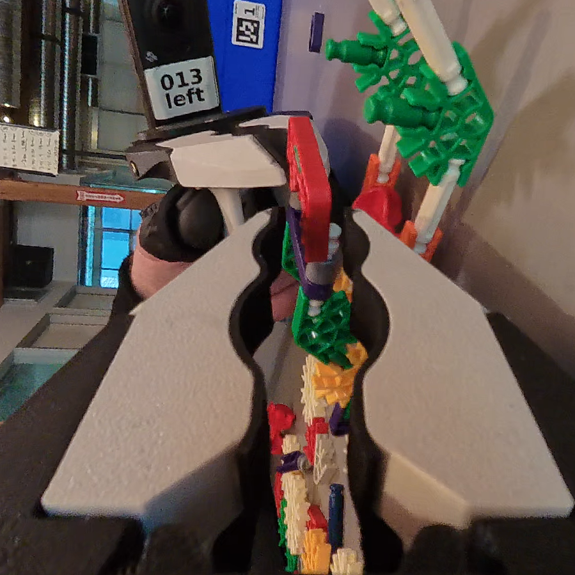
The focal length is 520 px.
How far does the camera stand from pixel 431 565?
58mm

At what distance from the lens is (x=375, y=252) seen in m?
0.111

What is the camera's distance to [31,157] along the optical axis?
8.766 ft

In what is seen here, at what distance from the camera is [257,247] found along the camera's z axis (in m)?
0.113

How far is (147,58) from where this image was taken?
0.904 ft

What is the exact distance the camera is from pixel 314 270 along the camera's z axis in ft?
0.499

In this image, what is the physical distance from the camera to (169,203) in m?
0.243

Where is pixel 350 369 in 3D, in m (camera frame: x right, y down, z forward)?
(0.026, 0.031, 0.203)

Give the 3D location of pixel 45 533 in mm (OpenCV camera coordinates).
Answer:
(-28, 28, 63)

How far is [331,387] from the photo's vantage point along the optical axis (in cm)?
22.3

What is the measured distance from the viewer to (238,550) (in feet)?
1.220
